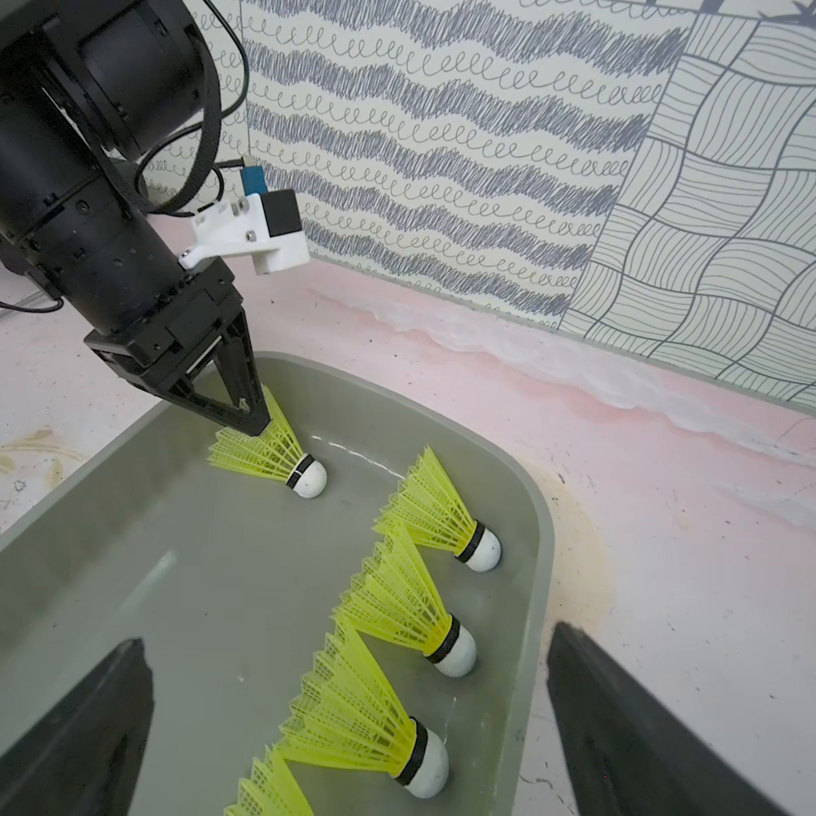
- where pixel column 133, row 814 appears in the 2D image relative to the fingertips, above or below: Below.
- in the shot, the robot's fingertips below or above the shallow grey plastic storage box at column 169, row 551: Below.
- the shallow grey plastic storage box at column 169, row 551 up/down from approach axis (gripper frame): Down: 12.9 centimeters.
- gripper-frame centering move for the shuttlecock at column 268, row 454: Left: 5.6 centimeters; down: 8.6 centimeters.
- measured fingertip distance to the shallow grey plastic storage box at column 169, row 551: 23.8 centimeters.
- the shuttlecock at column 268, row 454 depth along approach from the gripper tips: 20.5 centimeters.
